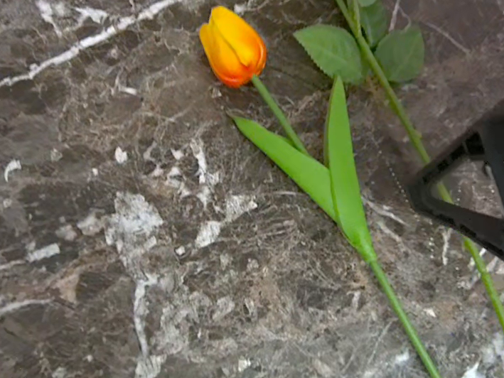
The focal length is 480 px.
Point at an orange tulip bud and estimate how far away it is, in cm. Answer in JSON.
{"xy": [236, 51], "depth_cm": 28.4}
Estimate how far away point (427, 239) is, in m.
0.303
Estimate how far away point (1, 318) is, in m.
0.257
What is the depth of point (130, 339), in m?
0.263
